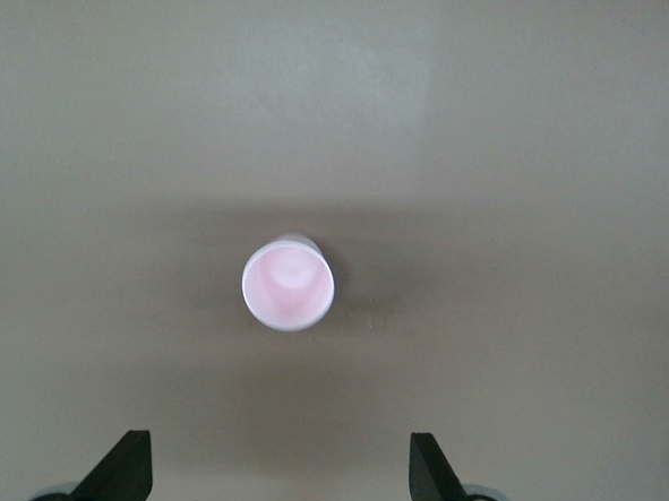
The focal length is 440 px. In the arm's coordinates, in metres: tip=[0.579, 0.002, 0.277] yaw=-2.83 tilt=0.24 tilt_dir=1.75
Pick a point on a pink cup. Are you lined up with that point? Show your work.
Pink cup: at (288, 282)
Spot straight below the gripper: (308, 246)
Error right in the image ~ -0.020 m
Error up in the image ~ -0.032 m
Image right, in the arm's axes = (cos(yaw), sin(yaw)) = (cos(-2.83), sin(-2.83)) = (-0.952, -0.307)
Image up, in the arm's axes = (-sin(yaw), cos(yaw)) = (0.307, -0.952)
Move = error right * image right + error up * image up = -0.020 * (-0.952, -0.307) + (-0.032) * (0.307, -0.952) = (0.009, 0.037) m
New position = tip + move = (0.579, 0.002) + (0.009, 0.037) = (0.588, 0.039) m
Distance to move = sqrt(0.009**2 + 0.037**2) = 0.038 m
Lined up (within 0.02 m)? 0.038 >= 0.02, so no
